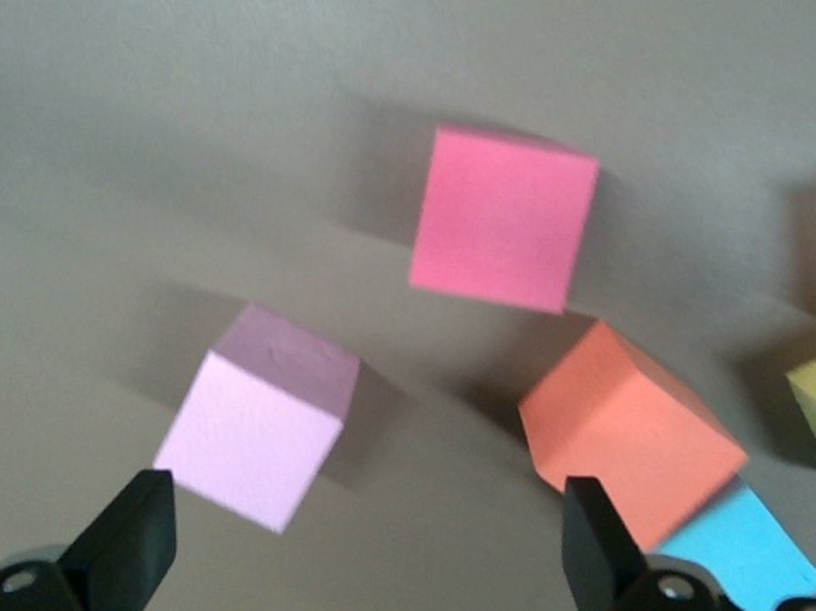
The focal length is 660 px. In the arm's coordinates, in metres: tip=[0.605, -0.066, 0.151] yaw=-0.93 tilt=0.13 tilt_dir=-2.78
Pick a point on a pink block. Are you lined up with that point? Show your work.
Pink block: pixel (256, 415)
Going straight down, the gripper lands at: (401, 320)
Offset right in the image: about -0.056 m
Offset up in the image: about -0.020 m
Image right, in the arm's axes = (cos(yaw), sin(yaw)) = (cos(-0.93), sin(-0.93)) = (0.598, -0.802)
Image up, in the arm's axes = (-sin(yaw), cos(yaw)) = (0.802, 0.598)
Move = offset right * image right + offset up * image up = -0.056 * (0.598, -0.802) + (-0.020) * (0.802, 0.598) = (-0.050, 0.033) m
New position = tip + move = (0.605, -0.066) + (-0.050, 0.033) = (0.555, -0.033) m
Distance to move = sqrt((-0.050)^2 + 0.033^2) = 0.060 m
Lined up (within 0.02 m)? 0.060 >= 0.02, so no
